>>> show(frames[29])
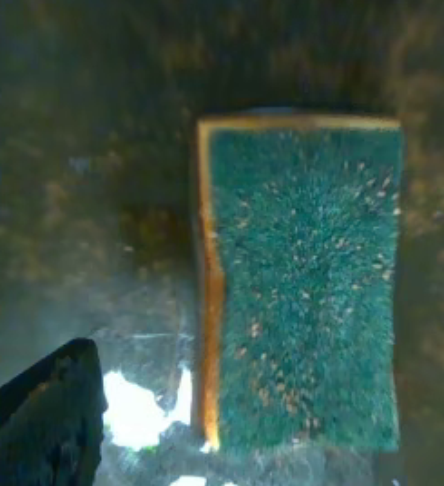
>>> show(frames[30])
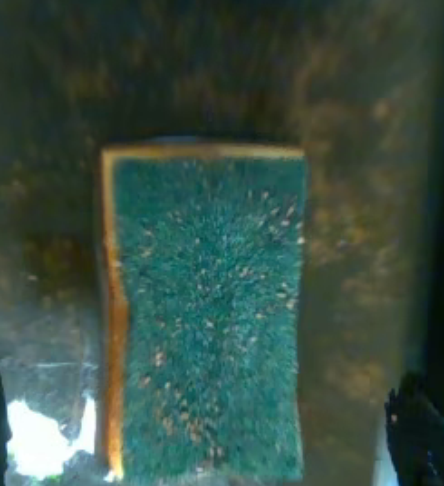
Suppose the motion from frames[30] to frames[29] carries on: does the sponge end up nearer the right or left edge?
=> Right.
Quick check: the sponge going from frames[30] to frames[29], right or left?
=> Right.
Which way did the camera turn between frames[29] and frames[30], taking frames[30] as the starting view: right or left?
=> Left.
